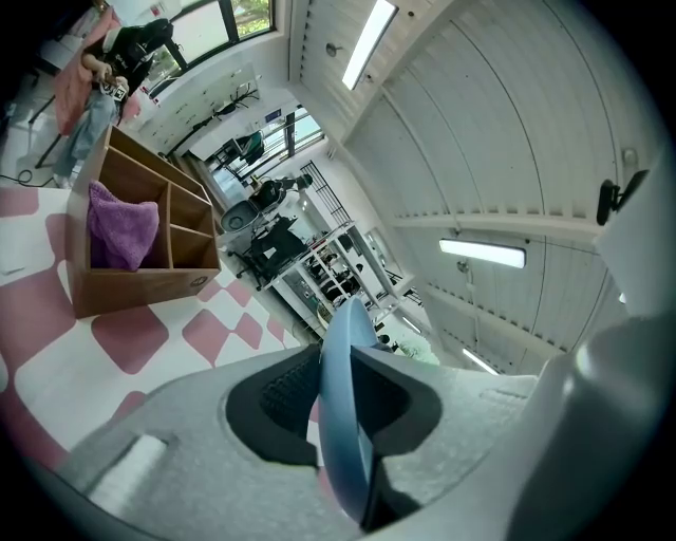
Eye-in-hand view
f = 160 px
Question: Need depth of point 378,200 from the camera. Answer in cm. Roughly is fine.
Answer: 300

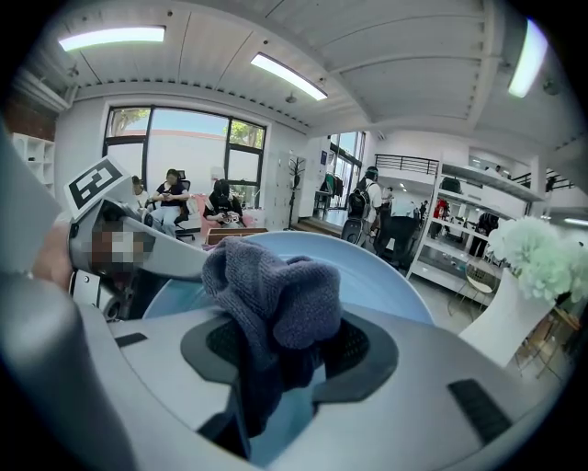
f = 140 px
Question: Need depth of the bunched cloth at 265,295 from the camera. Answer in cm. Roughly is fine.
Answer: 7

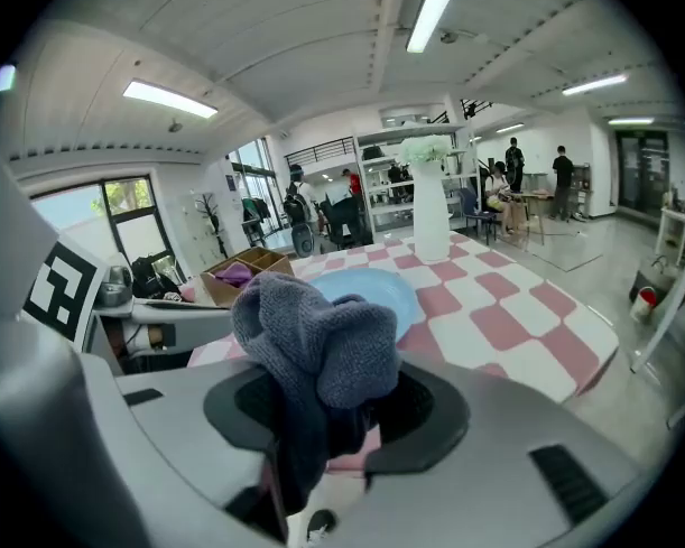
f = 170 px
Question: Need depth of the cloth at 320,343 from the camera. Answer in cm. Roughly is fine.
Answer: 7

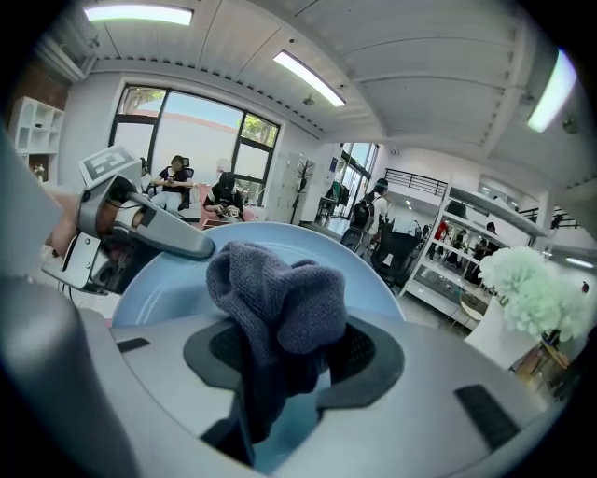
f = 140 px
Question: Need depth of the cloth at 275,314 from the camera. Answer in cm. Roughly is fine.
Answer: 7

